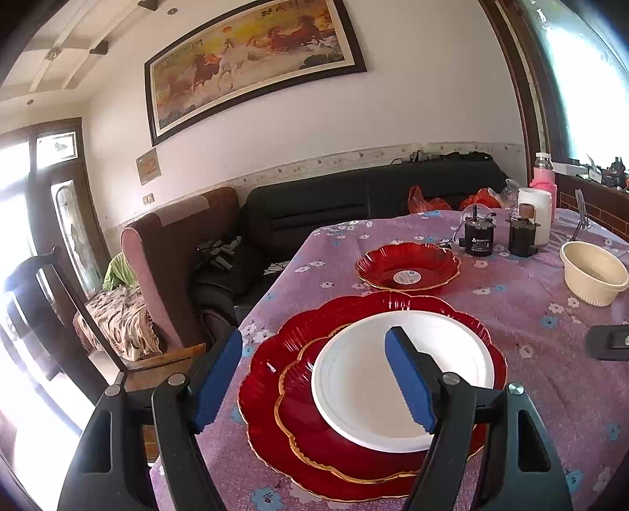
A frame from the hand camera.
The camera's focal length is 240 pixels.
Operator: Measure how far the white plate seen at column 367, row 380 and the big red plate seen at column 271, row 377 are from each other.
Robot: About 3.1 inches.
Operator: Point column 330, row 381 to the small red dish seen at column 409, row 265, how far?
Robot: About 11.0 inches.
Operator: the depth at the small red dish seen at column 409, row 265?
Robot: About 15.1 inches.
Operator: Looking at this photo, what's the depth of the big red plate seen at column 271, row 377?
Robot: About 7.3 inches.
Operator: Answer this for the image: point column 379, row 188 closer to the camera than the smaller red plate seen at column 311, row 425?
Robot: No.
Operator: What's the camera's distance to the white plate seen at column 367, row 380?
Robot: About 6.8 inches.
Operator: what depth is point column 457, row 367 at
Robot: About 6.0 inches.
